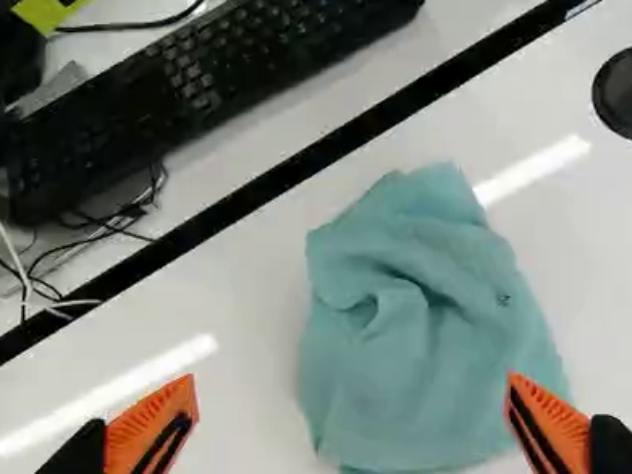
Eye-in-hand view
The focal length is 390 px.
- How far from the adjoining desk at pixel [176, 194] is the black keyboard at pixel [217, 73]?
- 12.0 cm
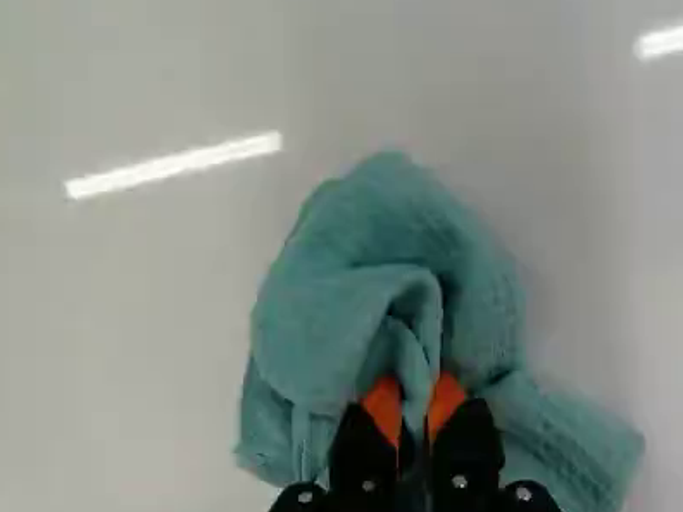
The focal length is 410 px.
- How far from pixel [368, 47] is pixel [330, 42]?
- 2.0 cm
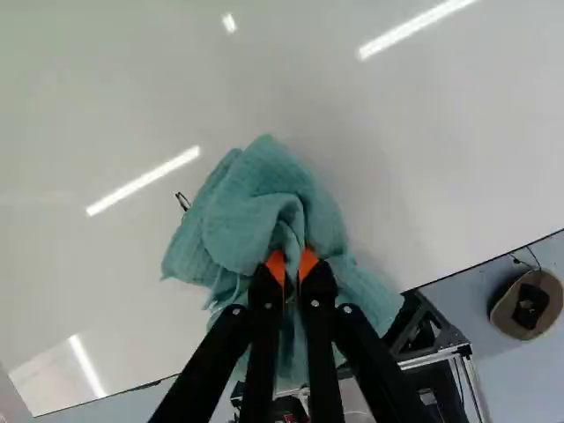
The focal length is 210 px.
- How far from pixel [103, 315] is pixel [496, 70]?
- 48.5 cm
